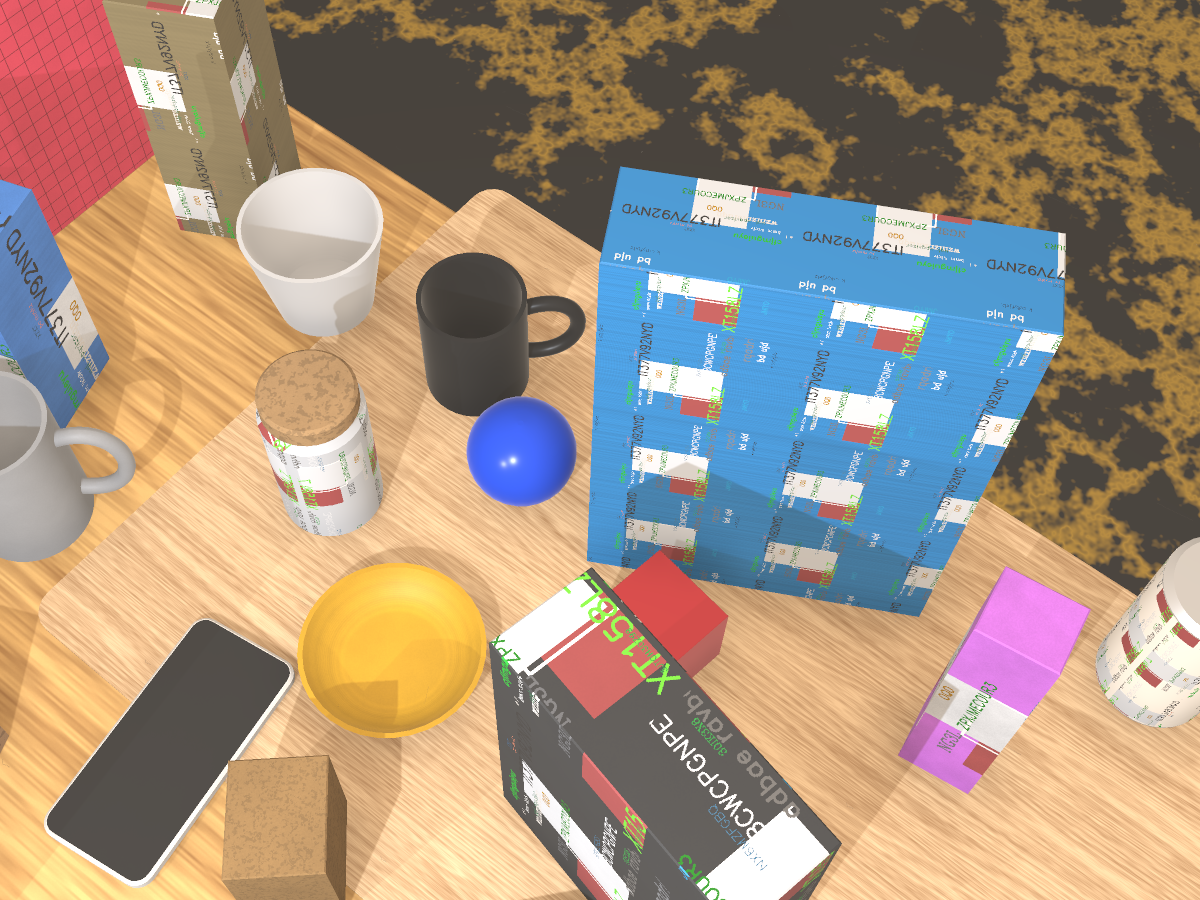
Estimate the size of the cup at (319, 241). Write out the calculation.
Physical span ~ 10.4 cm
Edges: (278, 175), (365, 315)
Span in pixels = sqrt((365 - 278)**2 + (315 - 175)**2) = 165 px
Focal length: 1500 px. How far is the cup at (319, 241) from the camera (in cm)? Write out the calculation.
Distance = focal length * physical span / span in pixels = 1500 * 10.4 / 165 = 94.5 cm
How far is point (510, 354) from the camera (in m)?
0.92
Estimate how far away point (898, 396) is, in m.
0.70
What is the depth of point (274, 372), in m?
0.83
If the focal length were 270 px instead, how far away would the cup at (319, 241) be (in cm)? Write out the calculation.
Distance = focal length * physical span / span in pixels = 270 * 10.4 / 165 = 17.0 cm
